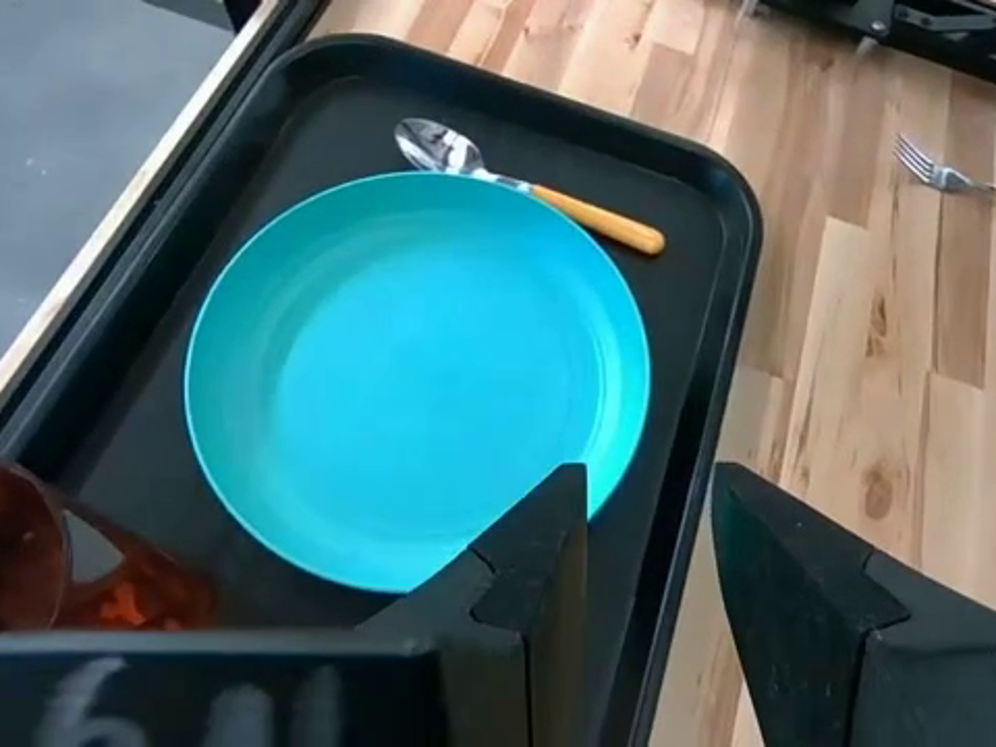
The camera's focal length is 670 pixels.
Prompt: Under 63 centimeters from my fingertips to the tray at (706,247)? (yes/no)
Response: Yes.

